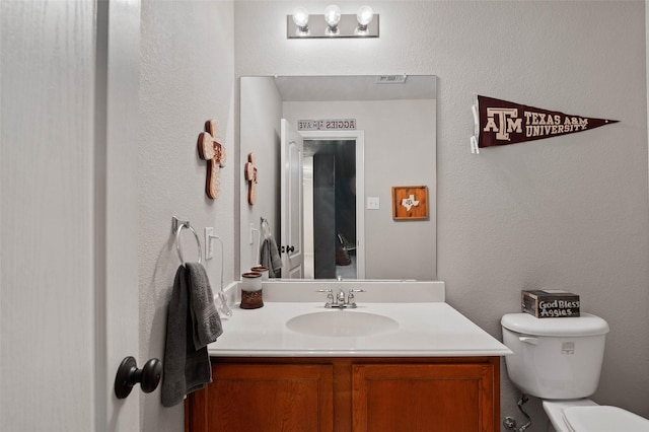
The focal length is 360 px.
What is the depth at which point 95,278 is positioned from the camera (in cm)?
50

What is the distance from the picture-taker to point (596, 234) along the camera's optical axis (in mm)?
1809

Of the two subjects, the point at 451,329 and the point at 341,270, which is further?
the point at 341,270

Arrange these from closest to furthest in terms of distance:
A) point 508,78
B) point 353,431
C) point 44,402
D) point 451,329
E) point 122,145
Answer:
point 44,402 < point 122,145 < point 353,431 < point 451,329 < point 508,78

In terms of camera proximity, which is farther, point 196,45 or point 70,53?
point 196,45

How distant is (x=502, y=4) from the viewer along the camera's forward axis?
1827mm

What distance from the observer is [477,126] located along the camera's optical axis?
1804 millimetres

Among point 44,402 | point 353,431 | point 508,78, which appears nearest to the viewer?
point 44,402

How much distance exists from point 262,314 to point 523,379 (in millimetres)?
1201

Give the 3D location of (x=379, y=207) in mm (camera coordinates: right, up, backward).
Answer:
(279, 44, -1836)

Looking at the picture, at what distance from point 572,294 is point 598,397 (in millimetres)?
561

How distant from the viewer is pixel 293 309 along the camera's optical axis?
5.49ft

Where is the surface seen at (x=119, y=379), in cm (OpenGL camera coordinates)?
(-31, -25, -55)

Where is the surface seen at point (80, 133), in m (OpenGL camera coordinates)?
(-0.31, 0.11, -0.47)

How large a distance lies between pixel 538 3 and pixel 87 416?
235cm

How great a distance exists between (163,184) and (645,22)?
93.0 inches

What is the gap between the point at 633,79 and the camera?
1811mm

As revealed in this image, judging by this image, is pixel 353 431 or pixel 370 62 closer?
pixel 353 431

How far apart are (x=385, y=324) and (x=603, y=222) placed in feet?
4.05

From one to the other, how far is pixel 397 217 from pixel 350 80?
732 millimetres

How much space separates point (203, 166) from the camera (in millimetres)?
1354

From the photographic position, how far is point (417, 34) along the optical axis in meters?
1.84

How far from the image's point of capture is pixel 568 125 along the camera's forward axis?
5.93 ft
